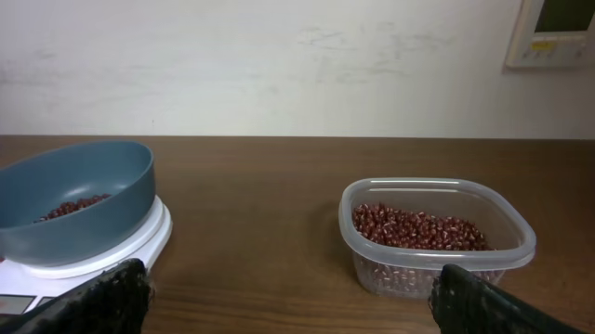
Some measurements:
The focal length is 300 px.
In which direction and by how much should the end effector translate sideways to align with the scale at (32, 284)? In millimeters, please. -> left by 249 millimeters
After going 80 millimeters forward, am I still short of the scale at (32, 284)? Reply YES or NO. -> YES
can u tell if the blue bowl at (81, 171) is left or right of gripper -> left
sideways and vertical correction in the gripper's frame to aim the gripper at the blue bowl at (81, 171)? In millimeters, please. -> left by 267 millimeters and down by 88 millimeters
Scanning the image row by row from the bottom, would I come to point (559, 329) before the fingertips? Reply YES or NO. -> YES
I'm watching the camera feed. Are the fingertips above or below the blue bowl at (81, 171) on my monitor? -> below
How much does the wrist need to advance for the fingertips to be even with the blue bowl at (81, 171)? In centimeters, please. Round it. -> 26 centimeters
